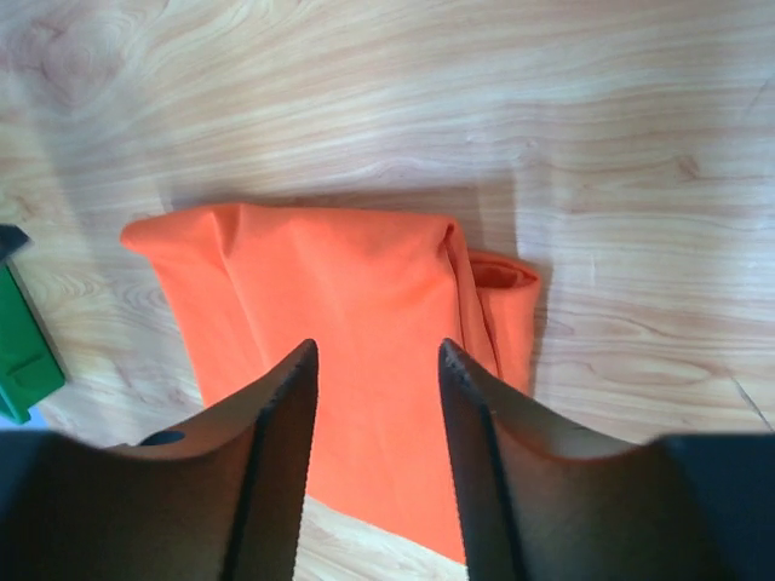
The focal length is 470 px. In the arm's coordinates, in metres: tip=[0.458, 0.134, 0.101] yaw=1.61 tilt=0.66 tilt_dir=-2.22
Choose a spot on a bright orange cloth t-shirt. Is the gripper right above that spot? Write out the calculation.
Bright orange cloth t-shirt: at (378, 285)
Where the gripper would land: (442, 293)
Gap right in the image ≈ -0.029 m
Gap up in the image ≈ -0.003 m
Image right, in the arm's axes = (cos(yaw), sin(yaw)) = (cos(1.61), sin(1.61)) = (-0.039, 0.999)
Image up, in the arm's axes = (-sin(yaw), cos(yaw)) = (-0.999, -0.039)
Move = gap right · image right + gap up · image up = -0.029 · (-0.039, 0.999) + (-0.003) · (-0.999, -0.039) = (0.004, -0.029) m
Target = tip + move = (0.458, 0.134) + (0.004, -0.029) = (0.462, 0.105) m
Distance to move = √(0.004² + (-0.029)²) = 0.029 m
Lined up (within 0.02 m)? 0.029 ≥ 0.02, so no
